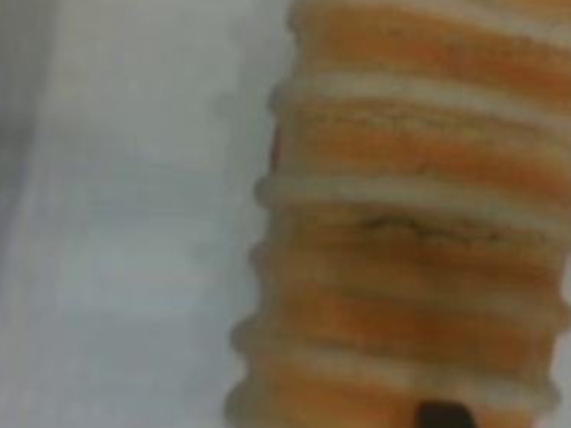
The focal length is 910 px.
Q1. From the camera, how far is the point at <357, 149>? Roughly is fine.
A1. 17 cm

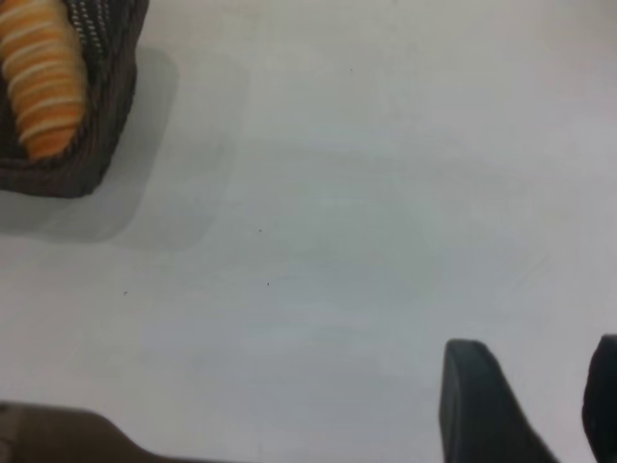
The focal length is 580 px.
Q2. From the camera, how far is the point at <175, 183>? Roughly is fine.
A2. 48 cm

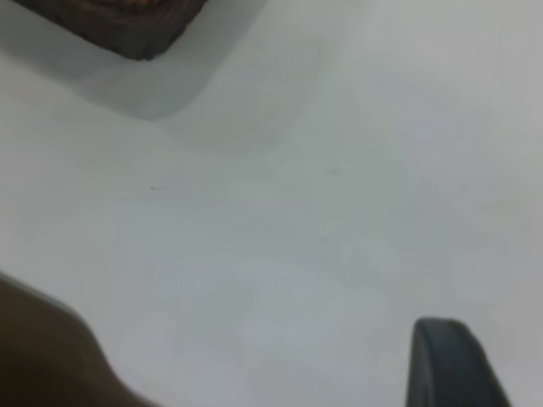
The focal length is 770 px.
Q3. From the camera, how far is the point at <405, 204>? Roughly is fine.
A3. 47 cm

